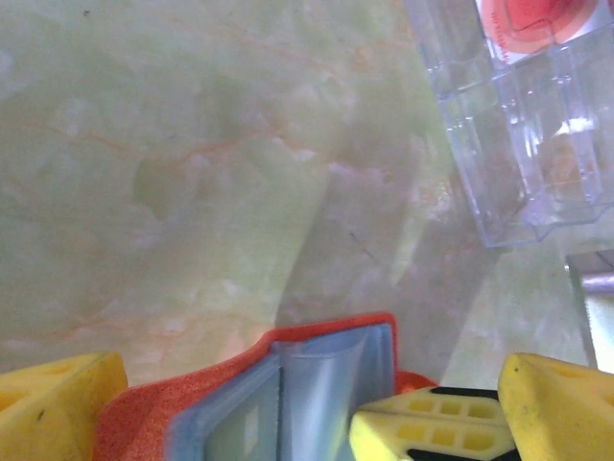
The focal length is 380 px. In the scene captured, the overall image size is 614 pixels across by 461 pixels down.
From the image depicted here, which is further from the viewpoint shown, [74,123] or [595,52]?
[595,52]

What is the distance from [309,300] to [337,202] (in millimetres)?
46

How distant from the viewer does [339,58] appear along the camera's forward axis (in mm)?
178

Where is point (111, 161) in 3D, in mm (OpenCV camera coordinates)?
(-62, -22, 119)

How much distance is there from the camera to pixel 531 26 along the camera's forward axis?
20.1 centimetres

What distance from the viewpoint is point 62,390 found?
0.074 m

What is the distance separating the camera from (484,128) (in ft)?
0.770

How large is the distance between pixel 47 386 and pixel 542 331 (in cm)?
32.0

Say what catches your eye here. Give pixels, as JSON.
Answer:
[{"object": "clear plastic rack", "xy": [523, 133]}]

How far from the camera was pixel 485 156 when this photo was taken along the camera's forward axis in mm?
240

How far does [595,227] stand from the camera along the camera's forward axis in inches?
14.33

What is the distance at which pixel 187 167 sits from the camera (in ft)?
0.436

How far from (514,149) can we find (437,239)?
0.085 metres

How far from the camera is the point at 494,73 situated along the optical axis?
22.0 centimetres

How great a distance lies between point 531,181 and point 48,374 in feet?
0.894

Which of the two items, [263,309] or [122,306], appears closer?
[122,306]

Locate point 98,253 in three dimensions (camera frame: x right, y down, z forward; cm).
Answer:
(-6.4, 0.7, 11.6)

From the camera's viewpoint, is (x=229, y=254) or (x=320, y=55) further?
(x=320, y=55)
